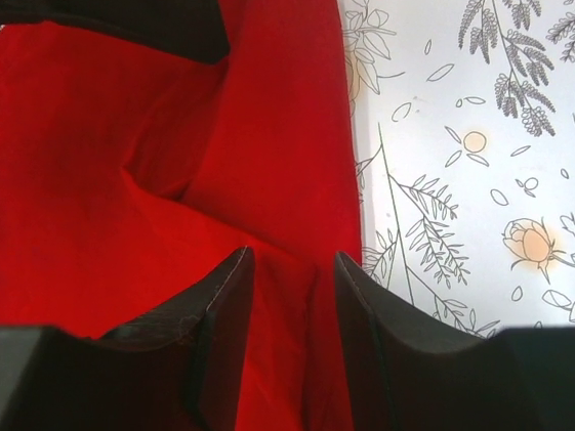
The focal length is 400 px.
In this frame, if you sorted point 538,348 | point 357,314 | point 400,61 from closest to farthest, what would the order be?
point 538,348
point 357,314
point 400,61

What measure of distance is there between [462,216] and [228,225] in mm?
97

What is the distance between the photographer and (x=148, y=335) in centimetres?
7.1

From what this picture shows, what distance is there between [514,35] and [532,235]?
0.289 feet

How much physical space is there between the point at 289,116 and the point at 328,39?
0.036m

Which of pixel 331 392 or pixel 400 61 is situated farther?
pixel 400 61

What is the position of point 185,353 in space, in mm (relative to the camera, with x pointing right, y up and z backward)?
(-16, -22, -63)

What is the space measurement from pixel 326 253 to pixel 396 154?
55mm

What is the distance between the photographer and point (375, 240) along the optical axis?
172mm

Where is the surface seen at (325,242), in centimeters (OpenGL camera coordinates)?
(1.5, -1.1, -16.0)

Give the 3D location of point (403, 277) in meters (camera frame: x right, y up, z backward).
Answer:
(0.049, -0.026, -0.168)

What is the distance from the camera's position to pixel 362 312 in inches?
3.42

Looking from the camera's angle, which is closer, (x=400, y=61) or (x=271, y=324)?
(x=271, y=324)

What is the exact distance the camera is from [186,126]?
18.6 centimetres

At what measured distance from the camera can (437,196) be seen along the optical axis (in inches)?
6.66

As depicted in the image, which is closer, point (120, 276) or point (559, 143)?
point (559, 143)

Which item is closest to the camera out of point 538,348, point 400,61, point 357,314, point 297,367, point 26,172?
point 538,348

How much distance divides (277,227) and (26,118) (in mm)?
155

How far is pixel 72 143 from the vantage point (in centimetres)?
20.5

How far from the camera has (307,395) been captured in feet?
0.514

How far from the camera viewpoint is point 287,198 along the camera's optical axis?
161mm

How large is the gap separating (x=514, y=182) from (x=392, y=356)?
0.134 meters

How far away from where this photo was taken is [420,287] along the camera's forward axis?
0.544 ft
